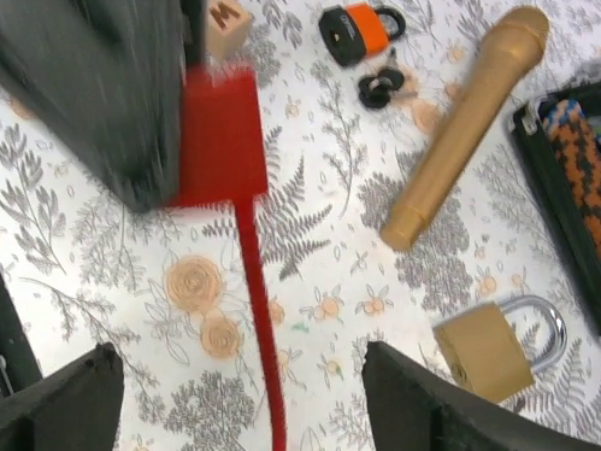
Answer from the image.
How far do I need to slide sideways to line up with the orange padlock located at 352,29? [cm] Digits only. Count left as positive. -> -8.4
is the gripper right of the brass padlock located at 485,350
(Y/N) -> N.
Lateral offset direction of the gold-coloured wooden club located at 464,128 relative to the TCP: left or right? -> right
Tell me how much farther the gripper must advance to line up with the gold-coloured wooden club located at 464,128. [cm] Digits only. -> 26.3
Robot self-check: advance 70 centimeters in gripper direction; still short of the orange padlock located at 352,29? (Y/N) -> N.
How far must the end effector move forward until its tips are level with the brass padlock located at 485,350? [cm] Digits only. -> 12.3
